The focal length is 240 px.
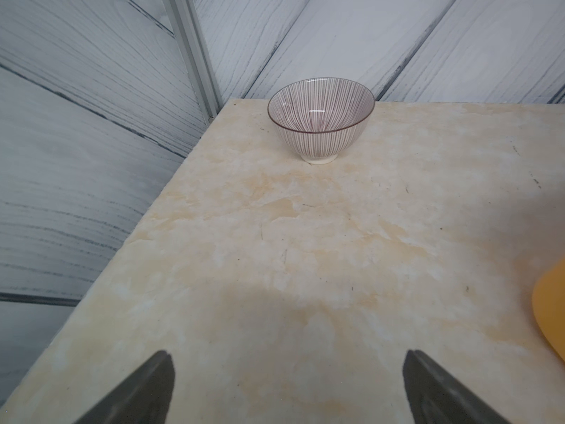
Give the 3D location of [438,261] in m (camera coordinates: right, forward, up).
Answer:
(0.128, 0.196, -0.038)

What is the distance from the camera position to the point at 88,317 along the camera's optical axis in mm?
188

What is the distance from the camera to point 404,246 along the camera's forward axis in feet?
0.677

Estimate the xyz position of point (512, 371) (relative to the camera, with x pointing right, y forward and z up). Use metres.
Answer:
(0.142, 0.145, -0.092)

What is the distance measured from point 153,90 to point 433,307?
1.463 ft

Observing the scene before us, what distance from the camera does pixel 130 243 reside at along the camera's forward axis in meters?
0.234

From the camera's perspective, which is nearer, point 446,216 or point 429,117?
point 446,216

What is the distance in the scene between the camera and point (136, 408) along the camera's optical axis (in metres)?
0.068

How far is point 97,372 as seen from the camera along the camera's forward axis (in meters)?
0.163

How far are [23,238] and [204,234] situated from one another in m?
0.198

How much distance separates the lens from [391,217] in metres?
0.227

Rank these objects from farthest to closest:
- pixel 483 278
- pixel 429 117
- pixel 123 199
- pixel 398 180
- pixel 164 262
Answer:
pixel 123 199, pixel 429 117, pixel 398 180, pixel 164 262, pixel 483 278

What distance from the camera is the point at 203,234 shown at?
0.766 ft

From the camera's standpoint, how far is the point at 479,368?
148mm

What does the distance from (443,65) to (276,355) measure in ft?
1.376

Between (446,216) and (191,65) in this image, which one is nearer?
(446,216)

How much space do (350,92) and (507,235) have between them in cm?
22.2
